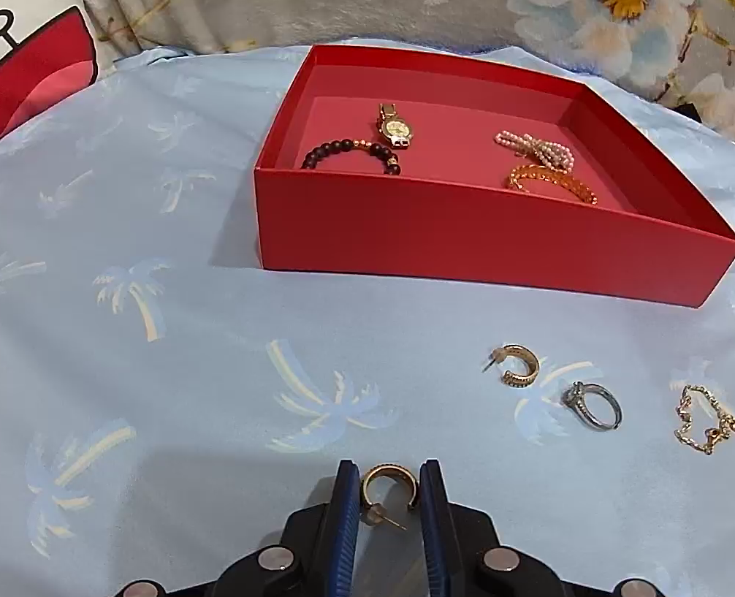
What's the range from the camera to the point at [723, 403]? 159 mm.
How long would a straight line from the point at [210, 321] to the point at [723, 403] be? 232 mm.
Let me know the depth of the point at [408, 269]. 194 mm.
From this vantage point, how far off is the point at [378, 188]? 166 mm.
